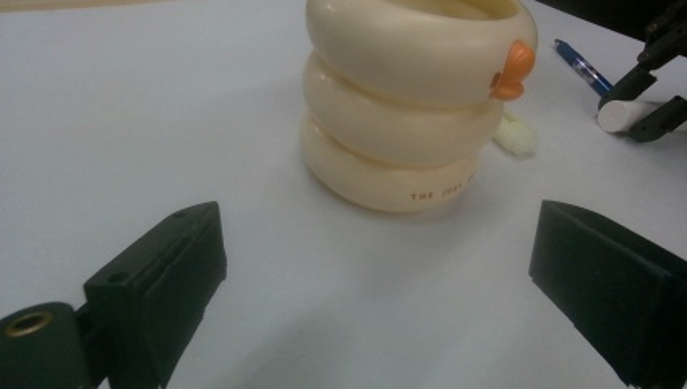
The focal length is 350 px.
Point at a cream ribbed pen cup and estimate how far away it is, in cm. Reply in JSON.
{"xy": [418, 65], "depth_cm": 12.8}
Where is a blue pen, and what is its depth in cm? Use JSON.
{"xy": [571, 55], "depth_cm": 37.2}
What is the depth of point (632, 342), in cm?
6.5
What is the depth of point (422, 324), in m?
0.152
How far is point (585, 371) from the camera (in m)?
0.147
